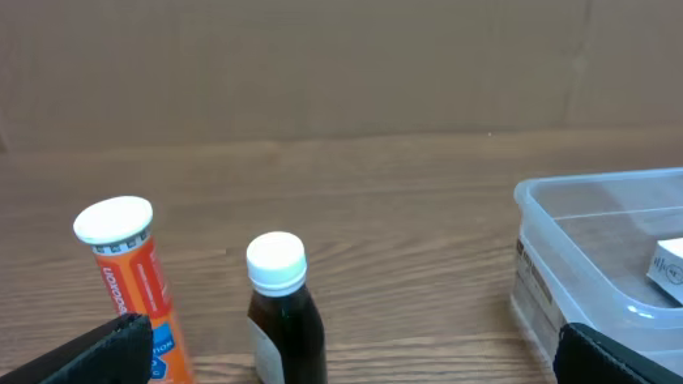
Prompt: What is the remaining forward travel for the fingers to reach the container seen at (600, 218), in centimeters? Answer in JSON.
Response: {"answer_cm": 20.5}

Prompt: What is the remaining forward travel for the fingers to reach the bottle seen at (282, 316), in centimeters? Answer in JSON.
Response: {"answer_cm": 9.7}

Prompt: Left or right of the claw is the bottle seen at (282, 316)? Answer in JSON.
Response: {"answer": "left"}

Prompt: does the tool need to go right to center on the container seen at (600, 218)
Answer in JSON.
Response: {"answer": true}

